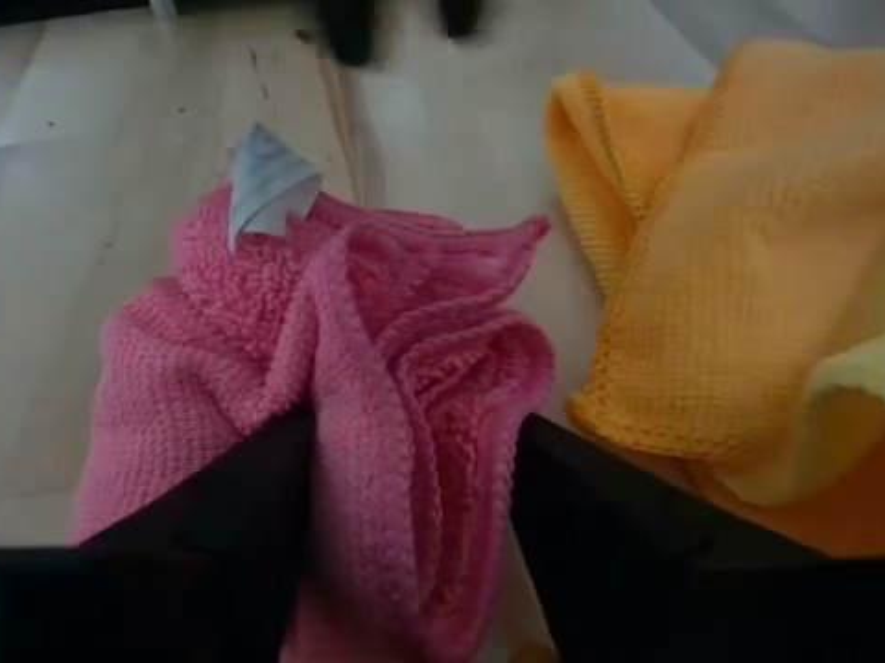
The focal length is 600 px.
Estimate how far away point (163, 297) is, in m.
0.117
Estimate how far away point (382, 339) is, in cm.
9.3
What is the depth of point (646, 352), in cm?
11.2
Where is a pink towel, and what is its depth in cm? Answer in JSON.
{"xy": [321, 398], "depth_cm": 9.2}
